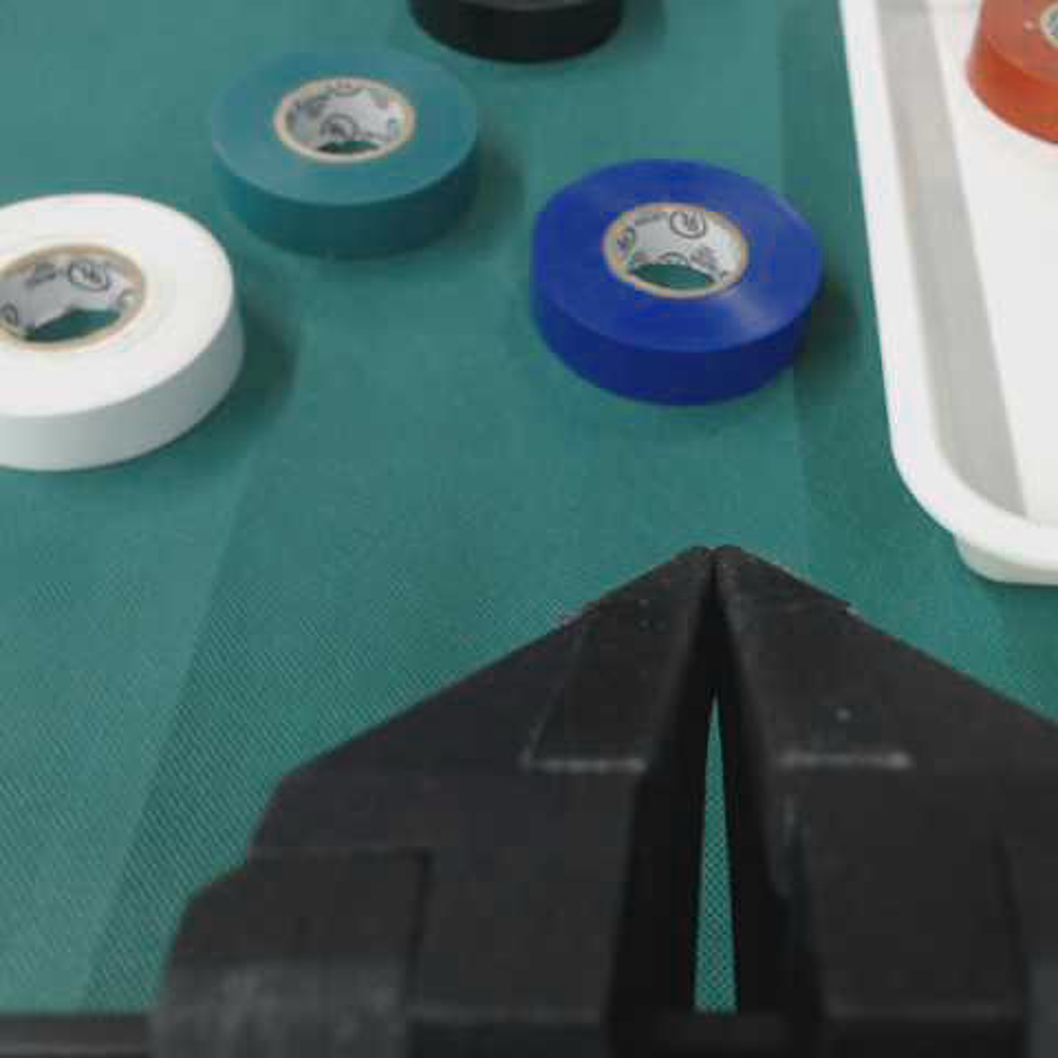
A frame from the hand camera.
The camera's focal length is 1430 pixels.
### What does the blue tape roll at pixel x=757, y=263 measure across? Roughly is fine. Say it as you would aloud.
seven centimetres

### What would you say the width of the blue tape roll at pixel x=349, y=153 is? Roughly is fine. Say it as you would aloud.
six centimetres

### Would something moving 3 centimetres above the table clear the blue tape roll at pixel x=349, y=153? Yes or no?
yes

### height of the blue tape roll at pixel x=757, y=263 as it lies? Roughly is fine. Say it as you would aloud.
two centimetres

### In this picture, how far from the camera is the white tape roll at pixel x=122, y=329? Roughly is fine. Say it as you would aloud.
thirty-two centimetres

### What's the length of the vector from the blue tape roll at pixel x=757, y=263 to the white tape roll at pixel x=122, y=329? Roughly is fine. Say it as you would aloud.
fifteen centimetres

